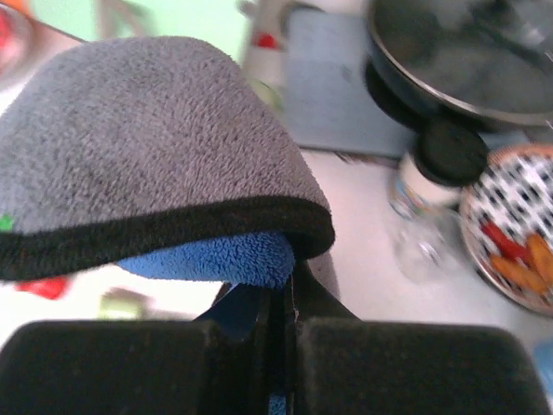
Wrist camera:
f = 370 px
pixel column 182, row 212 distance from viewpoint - 3.0 inches
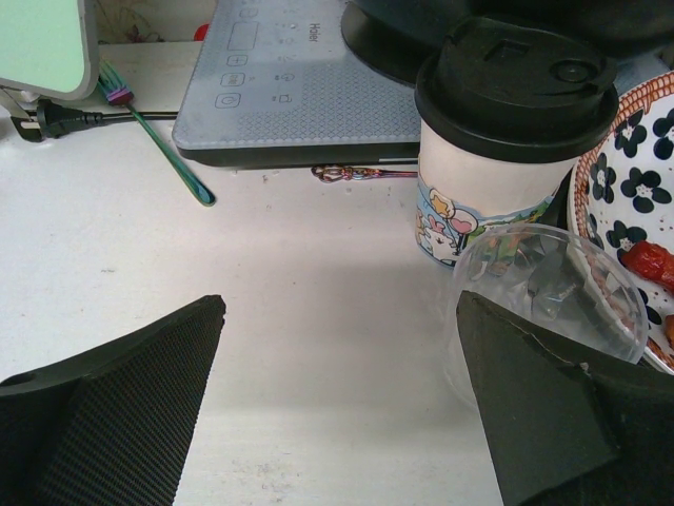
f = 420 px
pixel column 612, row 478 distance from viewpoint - 2.6 inches
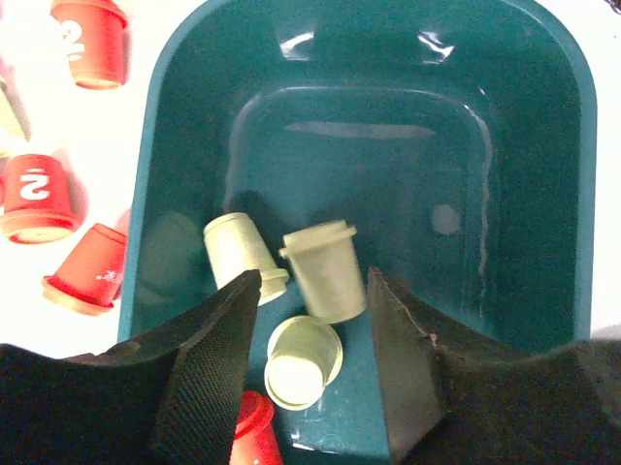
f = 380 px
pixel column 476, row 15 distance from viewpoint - 5.7 inches
